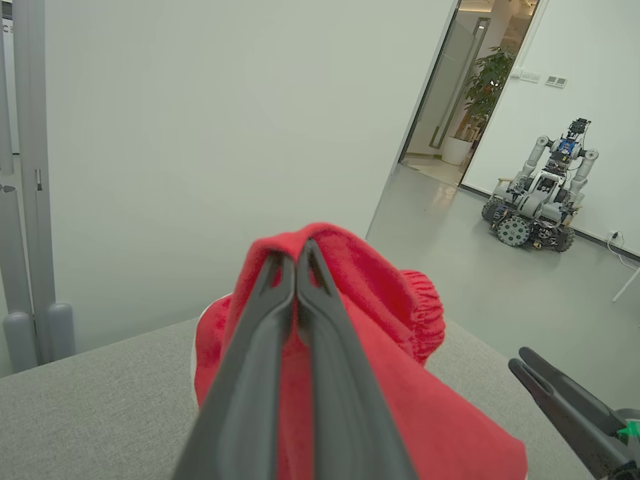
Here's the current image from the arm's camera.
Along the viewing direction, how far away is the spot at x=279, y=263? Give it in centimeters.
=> 9.8 centimeters.
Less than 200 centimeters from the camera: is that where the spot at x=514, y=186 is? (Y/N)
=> N.
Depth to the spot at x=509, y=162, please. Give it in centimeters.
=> 354.0 centimeters.
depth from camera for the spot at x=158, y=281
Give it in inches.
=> 27.0 inches.
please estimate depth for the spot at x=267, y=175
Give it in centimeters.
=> 76.7 centimeters.
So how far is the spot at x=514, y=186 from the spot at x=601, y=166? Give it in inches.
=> 31.5 inches.
